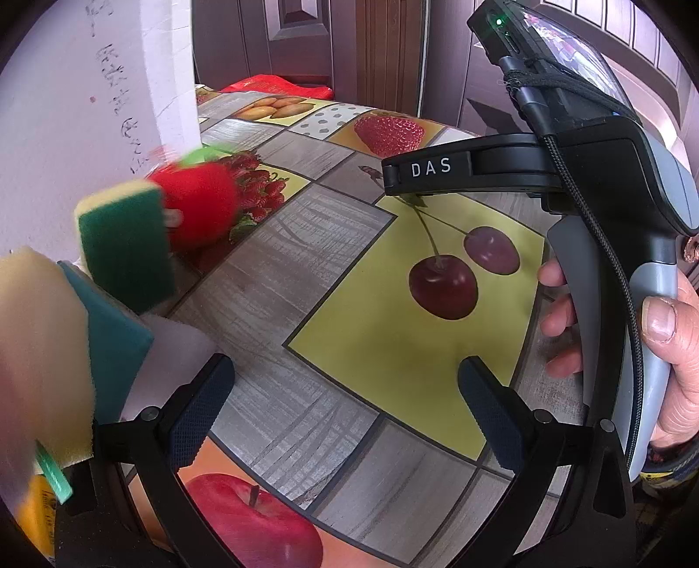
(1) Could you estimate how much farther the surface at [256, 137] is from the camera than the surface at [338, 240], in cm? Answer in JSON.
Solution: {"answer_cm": 7.7}
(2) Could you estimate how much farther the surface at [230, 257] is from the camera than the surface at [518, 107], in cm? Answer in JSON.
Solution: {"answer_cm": 8.2}
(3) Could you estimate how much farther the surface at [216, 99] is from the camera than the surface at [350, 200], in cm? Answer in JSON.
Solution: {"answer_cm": 16.9}
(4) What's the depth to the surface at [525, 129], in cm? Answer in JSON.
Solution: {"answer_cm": 35.4}
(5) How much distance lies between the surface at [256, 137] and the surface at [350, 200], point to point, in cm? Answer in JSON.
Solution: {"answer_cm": 14.2}
